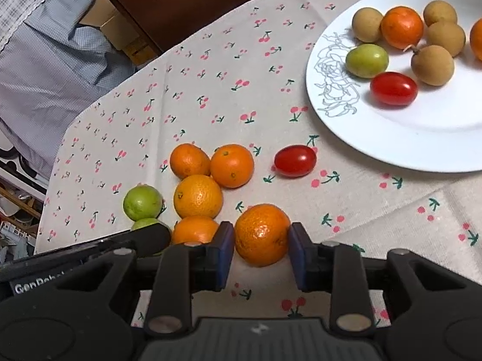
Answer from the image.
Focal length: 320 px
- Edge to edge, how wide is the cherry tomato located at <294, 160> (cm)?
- Just about 2.7 cm.
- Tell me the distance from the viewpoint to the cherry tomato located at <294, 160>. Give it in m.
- That's 0.195 m.
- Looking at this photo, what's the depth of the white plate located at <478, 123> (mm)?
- 153 mm, roughly.
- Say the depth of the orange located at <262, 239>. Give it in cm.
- The camera is 14.5 cm from the orange located at <262, 239>.
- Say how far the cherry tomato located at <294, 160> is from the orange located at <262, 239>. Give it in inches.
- Around 2.5 in, point to point.
